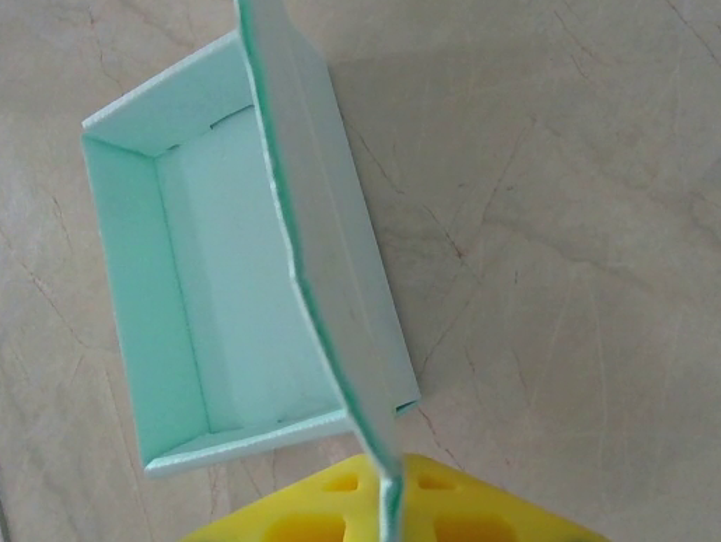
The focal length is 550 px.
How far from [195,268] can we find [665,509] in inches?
8.40

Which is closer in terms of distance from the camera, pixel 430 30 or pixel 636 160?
pixel 636 160

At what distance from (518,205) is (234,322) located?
13.3 centimetres

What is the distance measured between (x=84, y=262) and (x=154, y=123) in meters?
0.090

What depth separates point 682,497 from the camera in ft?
0.588

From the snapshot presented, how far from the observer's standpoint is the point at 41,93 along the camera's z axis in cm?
31.1

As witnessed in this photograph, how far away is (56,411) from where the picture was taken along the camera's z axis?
28.9cm

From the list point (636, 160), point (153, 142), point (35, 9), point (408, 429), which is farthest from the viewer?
point (35, 9)

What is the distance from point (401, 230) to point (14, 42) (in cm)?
26.2

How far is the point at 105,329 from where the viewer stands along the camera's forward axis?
28.1cm

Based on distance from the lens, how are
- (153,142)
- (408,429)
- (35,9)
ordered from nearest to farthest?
(408,429), (153,142), (35,9)

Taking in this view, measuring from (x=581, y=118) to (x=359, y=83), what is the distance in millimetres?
93

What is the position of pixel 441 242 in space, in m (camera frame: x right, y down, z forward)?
(0.032, -0.011, 0.218)

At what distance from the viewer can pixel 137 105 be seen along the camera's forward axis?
235mm

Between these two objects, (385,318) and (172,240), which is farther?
(172,240)

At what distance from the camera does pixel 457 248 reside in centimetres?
21.5

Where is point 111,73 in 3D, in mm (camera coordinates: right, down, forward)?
(-130, -103, 292)

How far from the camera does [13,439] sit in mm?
300

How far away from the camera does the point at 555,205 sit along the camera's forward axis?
0.663ft

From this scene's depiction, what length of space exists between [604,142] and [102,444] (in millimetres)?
267

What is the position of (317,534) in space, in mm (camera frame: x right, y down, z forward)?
(-6, 35, 72)

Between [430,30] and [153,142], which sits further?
[153,142]

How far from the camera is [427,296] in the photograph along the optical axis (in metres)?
0.218
